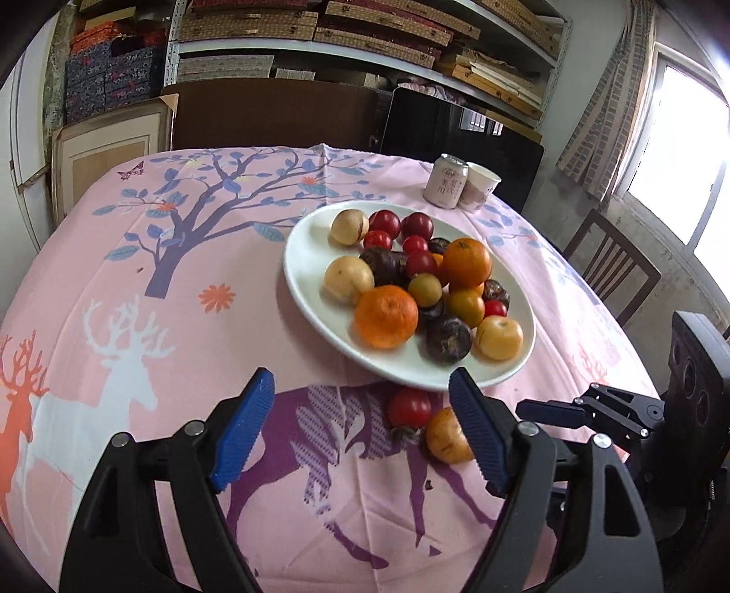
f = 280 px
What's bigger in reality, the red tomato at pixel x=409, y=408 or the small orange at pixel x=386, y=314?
small orange

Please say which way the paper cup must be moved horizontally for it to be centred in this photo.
left

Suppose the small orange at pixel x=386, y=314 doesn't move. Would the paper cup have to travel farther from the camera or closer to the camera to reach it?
closer

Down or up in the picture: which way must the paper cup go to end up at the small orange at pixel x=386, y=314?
down

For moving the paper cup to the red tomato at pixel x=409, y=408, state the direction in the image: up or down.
down

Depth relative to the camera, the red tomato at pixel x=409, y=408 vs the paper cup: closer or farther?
closer

